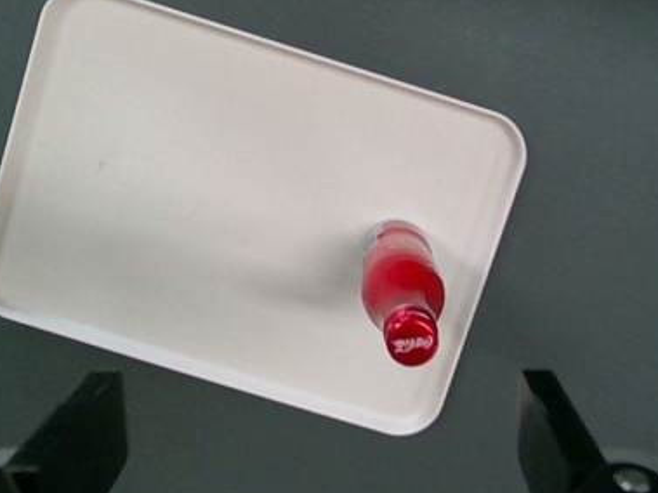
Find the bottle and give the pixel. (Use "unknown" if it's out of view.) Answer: (400,290)
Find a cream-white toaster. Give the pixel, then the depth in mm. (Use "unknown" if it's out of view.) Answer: unknown
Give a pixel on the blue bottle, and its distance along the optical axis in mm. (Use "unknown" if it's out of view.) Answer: unknown
